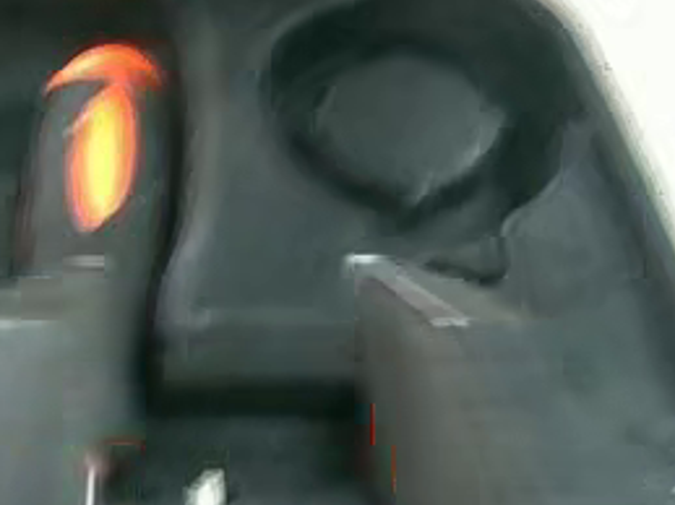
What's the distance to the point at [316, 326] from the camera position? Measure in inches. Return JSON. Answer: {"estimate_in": 6.7}
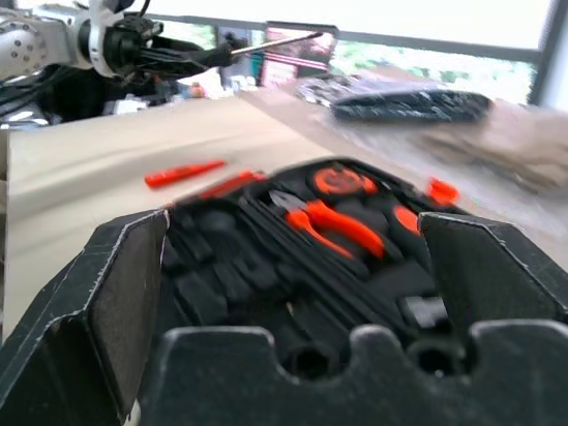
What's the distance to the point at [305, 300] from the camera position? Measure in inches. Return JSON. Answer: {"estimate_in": 11.2}
